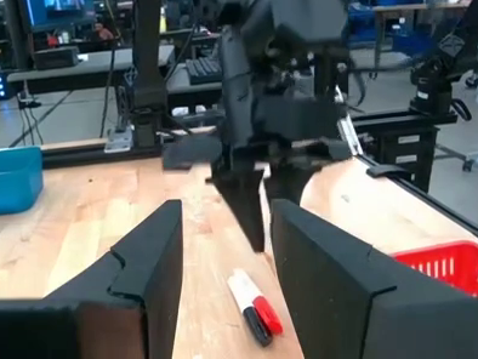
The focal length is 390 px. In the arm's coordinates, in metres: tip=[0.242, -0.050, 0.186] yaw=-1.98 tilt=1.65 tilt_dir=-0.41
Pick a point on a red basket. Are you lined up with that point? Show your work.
Red basket: pixel (456, 262)
Spot straight below the gripper: below the picture
Error right in the picture ≈ 0.198 m
Error up in the picture ≈ 0.181 m
Picture right, in the arm's axes = (cos(yaw), sin(yaw)) = (cos(-1.98), sin(-1.98)) = (-0.398, -0.917)
Picture up, in the arm's axes = (-sin(yaw), cos(yaw)) = (0.917, -0.398)
Move = error right · picture right + error up · picture up = 0.198 · (-0.398, -0.917) + 0.181 · (0.917, -0.398) = (0.087, -0.254) m
Target = tip + move = (0.242, -0.050) + (0.087, -0.254) = (0.329, -0.304) m
Length of the move = √(0.087² + (-0.254)²) = 0.268 m
Lined up (within 0.02 m)? 0.268 ≥ 0.02, so no
